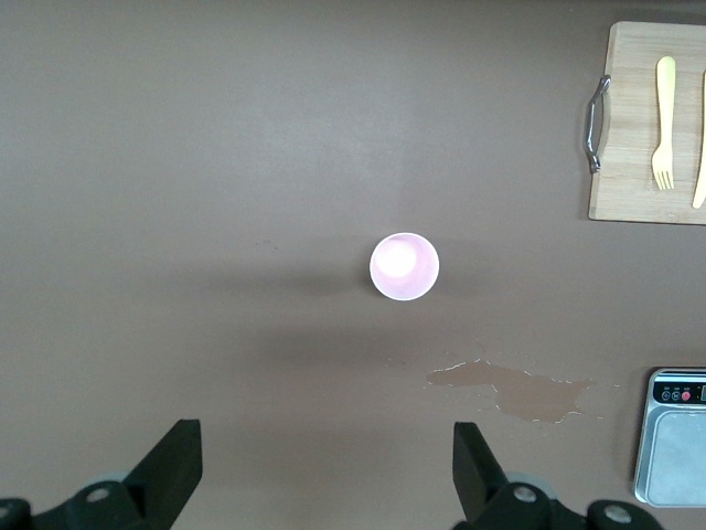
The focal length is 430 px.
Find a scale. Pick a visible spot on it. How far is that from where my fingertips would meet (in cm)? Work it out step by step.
Where the fingertips would meet: pixel (329, 431), depth ≈ 16.4 cm
Scale: pixel (670, 472), depth ≈ 58.9 cm
Ahead = object depth − fingertip depth = 58.9 − 16.4 = 42.5 cm
Right of the fingertips ≈ 44.6 cm
Down from the fingertips ≈ 21.8 cm
Total distance = √(ahead² + right² + down²) = √(42.5² + 44.6² + 21.8²) = 65.4 cm
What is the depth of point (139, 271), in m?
0.534
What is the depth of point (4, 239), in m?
0.518
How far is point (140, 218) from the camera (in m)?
0.524
